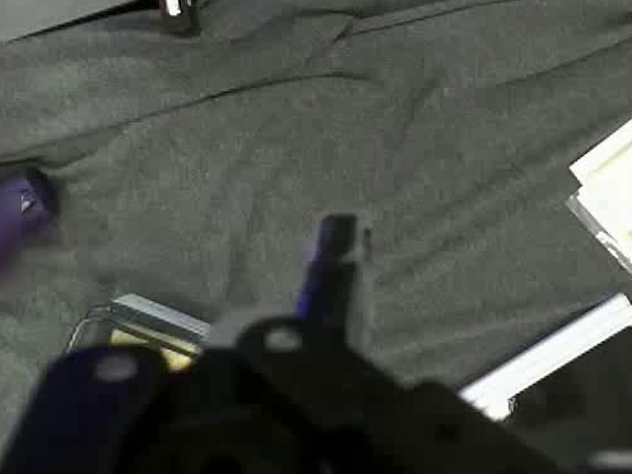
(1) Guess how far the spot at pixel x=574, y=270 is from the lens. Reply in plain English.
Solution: The camera is 65.0 centimeters from the spot at pixel x=574, y=270.
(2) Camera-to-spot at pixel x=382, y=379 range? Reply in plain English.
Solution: It's roughly 10.4 centimeters from the lens.
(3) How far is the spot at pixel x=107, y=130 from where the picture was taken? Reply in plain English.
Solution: Its depth is about 62.6 centimeters.
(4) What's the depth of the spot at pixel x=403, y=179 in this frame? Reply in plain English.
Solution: I'd estimate 63.9 centimeters.
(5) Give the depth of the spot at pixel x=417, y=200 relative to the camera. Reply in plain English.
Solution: That's 64.2 centimeters.
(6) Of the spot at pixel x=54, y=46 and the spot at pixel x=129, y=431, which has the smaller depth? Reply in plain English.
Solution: The nearer one is the spot at pixel x=129, y=431.
